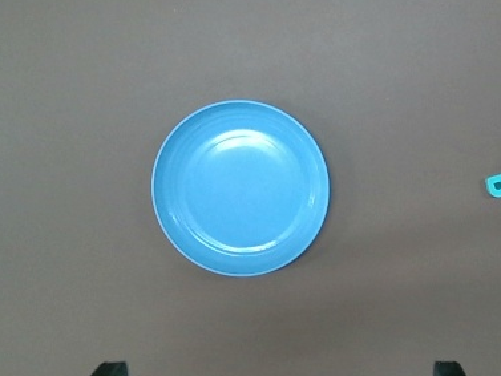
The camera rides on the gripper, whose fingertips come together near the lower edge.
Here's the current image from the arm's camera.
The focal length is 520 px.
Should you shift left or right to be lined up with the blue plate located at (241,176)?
Left
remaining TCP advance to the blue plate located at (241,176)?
0.430m
